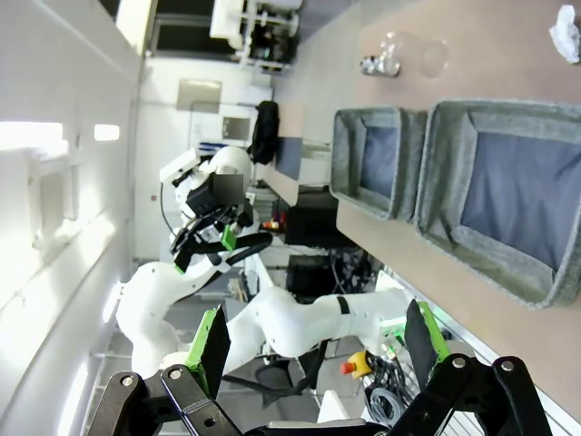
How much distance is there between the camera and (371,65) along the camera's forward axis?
70.8 centimetres

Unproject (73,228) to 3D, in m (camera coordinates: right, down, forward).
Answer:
(-2.150, 0.016, 2.855)

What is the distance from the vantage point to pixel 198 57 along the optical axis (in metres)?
5.334

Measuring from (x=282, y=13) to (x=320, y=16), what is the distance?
3.718ft

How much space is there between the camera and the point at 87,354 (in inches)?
116.59

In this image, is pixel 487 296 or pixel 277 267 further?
pixel 277 267

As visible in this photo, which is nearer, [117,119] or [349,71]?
[349,71]

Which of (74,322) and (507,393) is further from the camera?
(74,322)

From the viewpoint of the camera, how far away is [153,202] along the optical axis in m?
5.733

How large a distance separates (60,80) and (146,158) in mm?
3300

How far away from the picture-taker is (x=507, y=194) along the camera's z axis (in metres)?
0.402

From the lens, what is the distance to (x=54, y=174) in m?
2.357

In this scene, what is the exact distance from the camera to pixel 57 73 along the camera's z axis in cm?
214.1

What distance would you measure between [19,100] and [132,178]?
12.798ft

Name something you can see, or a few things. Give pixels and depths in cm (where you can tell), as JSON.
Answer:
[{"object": "tissue", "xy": [565, 32]}, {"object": "cup", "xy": [434, 56], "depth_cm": 52.5}]

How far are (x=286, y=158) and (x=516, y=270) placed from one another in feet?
5.759

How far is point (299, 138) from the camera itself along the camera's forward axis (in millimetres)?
1828

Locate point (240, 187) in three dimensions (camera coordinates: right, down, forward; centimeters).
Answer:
(-7.9, -6.3, 53.2)
